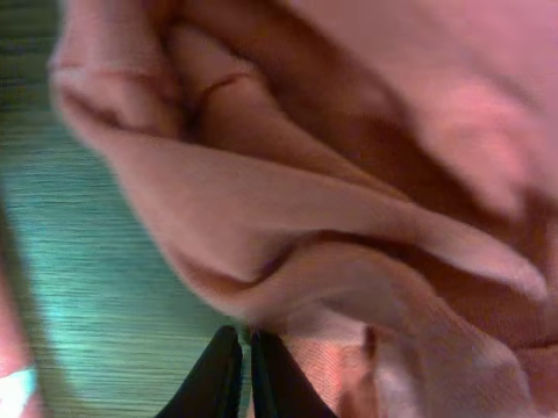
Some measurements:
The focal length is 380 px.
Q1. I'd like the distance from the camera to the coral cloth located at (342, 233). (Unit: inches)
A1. 3 in.

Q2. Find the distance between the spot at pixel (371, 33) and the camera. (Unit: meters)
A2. 0.08 m.

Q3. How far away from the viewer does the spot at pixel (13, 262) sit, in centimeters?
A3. 10 cm.

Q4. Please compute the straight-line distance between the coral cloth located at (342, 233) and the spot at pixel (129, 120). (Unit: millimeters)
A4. 51 mm.

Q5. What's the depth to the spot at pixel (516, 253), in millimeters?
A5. 87 mm.

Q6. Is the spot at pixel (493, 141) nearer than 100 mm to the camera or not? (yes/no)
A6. Yes.

